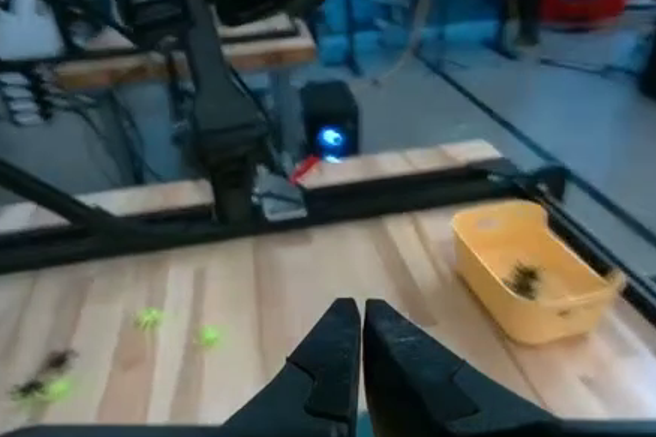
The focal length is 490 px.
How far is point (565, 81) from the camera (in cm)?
352.0
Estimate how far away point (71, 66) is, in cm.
151.5
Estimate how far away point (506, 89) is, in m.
3.518
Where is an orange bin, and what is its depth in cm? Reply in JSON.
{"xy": [506, 241], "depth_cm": 52.5}
